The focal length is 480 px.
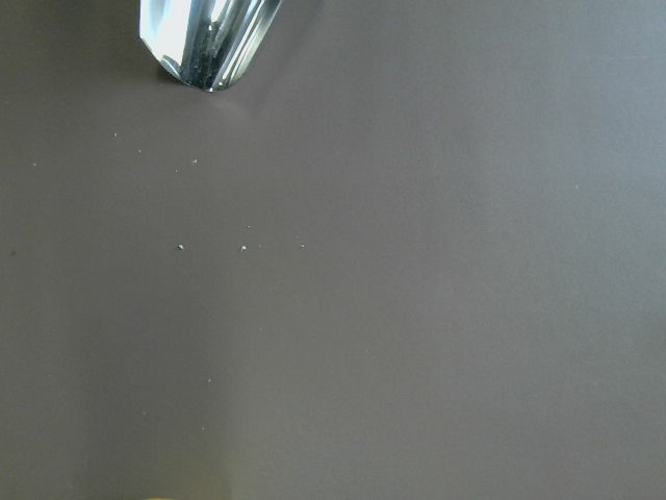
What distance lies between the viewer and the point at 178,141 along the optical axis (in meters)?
0.308

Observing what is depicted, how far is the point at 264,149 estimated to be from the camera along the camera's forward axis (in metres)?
0.310

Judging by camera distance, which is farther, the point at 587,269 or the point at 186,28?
the point at 587,269

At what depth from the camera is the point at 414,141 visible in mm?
312

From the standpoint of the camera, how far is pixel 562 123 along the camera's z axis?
0.315m

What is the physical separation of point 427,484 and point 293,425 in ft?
0.309

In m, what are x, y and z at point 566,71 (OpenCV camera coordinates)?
(0.153, -0.116, 0.315)

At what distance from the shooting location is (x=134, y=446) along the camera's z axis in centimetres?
30.6

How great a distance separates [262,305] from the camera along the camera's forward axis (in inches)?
12.16

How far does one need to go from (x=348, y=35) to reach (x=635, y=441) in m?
0.324

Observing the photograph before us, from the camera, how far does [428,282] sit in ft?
1.022

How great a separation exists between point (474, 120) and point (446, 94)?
2.4cm

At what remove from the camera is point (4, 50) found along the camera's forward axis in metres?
0.306

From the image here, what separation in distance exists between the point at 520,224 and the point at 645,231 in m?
0.083

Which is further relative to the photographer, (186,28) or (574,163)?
(574,163)

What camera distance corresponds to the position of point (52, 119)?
1.005 ft

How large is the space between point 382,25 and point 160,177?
17.4 cm

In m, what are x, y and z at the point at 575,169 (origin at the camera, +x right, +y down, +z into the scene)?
(0.158, -0.052, 0.315)

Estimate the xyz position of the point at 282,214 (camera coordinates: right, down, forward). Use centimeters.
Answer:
(-3.3, -2.2, 31.0)
